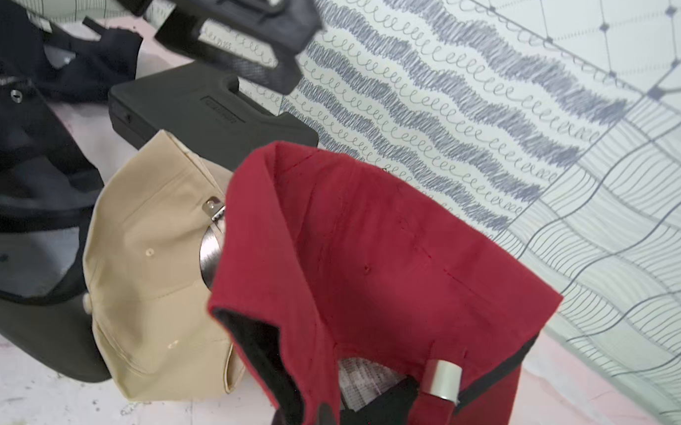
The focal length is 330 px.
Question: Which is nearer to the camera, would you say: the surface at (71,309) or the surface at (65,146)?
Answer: the surface at (71,309)

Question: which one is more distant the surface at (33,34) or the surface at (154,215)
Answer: the surface at (33,34)

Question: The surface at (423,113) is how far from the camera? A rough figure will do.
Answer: 499 millimetres

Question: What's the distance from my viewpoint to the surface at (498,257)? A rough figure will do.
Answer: 201 millimetres

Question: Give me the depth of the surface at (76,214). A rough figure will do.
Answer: 306 millimetres

